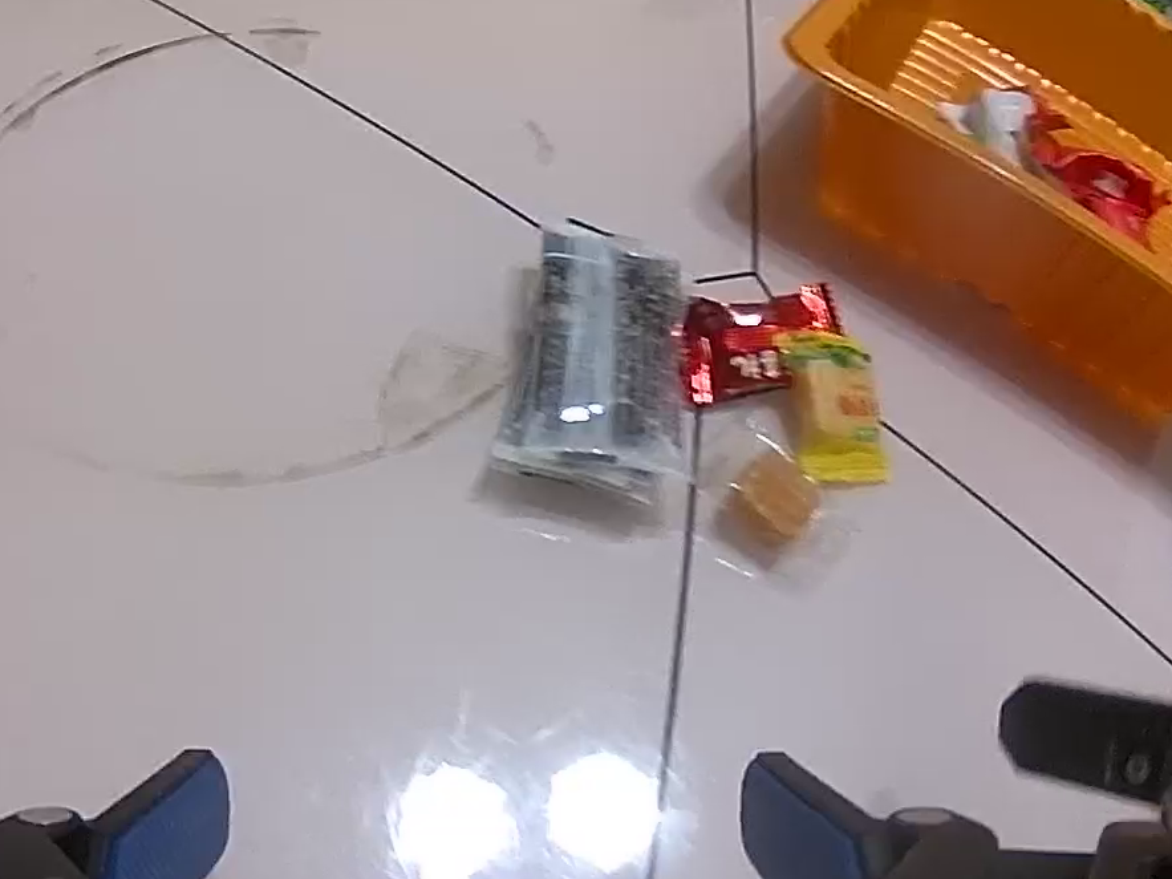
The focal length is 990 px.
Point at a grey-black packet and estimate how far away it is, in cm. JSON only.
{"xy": [595, 371], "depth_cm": 24.8}
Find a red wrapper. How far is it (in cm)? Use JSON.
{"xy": [747, 344], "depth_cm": 27.2}
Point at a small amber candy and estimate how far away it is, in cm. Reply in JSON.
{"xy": [774, 497], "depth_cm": 24.6}
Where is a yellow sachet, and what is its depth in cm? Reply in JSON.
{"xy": [840, 410], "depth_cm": 26.3}
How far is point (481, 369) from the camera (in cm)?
27.4
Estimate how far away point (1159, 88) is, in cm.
38.9
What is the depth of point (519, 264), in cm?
29.7
